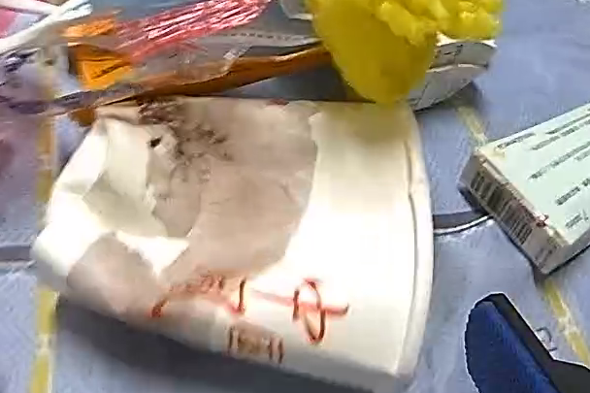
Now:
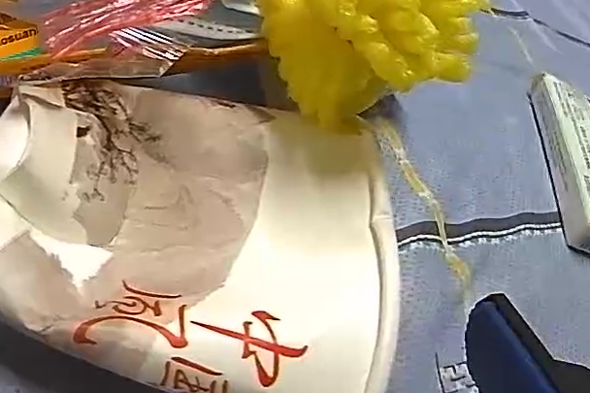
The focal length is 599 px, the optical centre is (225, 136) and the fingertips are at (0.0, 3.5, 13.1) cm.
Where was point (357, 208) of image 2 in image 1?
[397, 179]
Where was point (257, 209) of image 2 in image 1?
[310, 191]
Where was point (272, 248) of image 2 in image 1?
[323, 224]
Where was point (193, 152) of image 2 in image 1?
[253, 148]
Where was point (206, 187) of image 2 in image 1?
[266, 178]
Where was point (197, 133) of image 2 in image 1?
[255, 131]
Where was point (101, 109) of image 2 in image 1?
[172, 121]
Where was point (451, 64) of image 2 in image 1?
[471, 22]
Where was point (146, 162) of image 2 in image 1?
[215, 162]
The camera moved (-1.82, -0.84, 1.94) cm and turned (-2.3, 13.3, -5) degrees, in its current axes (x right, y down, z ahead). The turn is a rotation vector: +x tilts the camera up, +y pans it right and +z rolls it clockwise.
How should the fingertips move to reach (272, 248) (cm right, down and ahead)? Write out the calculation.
Match in image 1: (323, 224)
Lens distortion: small
With the camera's turn undone = (323, 224) rotated by (2.3, -13.3, 5) degrees = (176, 201)
Disparity in x = 176 - 272 = -96 px
Pixels from centre = 176 - 225 = -49 px
Depth = (focal length * move right - pixels from centre * move ahead) / disparity = (599 * (-1.82) - (-49) * 1.94) / (-96) = (-1090.18 - (-95.06)) / (-96) = -995.12 / (-96) = 10.4 cm
Right of the camera = (x - centre x) * depth / focal length = (272 - 225) * 10.4 / 599 = 0.8 cm
Down from the camera = (y - centre y) * depth / focal length = (248 - 136) * 10.4 / 599 = 1.9 cm
From the fingertips = (right, down, depth) - fingertips = (0.8, 1.9, 10.4) - (0.0, 3.5, 13.1) = (0.8, -1.6, -2.7) cm
Between the fingers? no
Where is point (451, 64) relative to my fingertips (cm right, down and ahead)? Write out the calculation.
Match in image 1: (471, 22)
Lens distortion: significant, but it mostly cancels in the depth
With the camera's turn undone = (471, 22) rotated by (2.3, -13.3, 5) degrees = (331, 20)
Disparity in x = 331 - 451 = -120 px
Pixels from centre = 331 - 225 = 106 px
Depth = (focal length * move right - pixels from centre * move ahead) / disparity = (599 * (-1.82) - 106 * 1.94) / (-120) = (-1090.18 - 205.64) / (-120) = -1295.82 / (-120) = 10.8 cm
Right of the camera: about 4.3 cm
Down from the camera: about -1.4 cm
From the fingertips = (right, down, depth) - fingertips = (4.3, -1.4, 10.8) - (0.0, 3.5, 13.1) = (4.3, -4.9, -2.3) cm
Between the fingers? no
